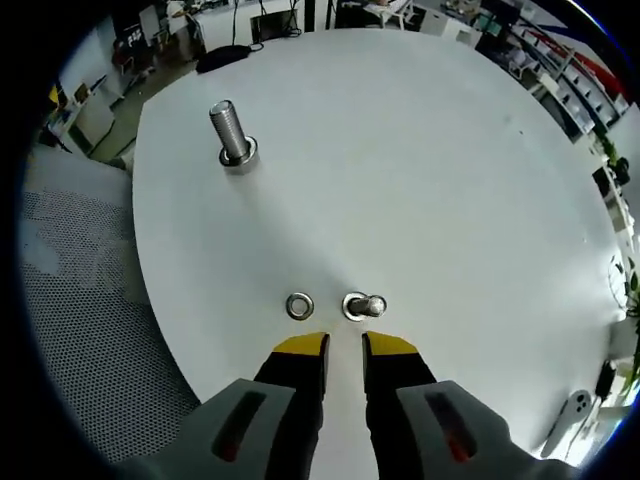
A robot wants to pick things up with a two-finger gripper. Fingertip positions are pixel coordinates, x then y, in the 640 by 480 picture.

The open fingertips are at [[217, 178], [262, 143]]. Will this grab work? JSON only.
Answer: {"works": false, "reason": "misses"}

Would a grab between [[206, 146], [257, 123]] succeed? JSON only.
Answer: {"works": true}

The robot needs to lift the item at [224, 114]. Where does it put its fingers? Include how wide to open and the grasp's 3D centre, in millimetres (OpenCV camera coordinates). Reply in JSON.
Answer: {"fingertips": [[209, 148], [255, 125]], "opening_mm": 41, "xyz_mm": [-82, -81, 136]}

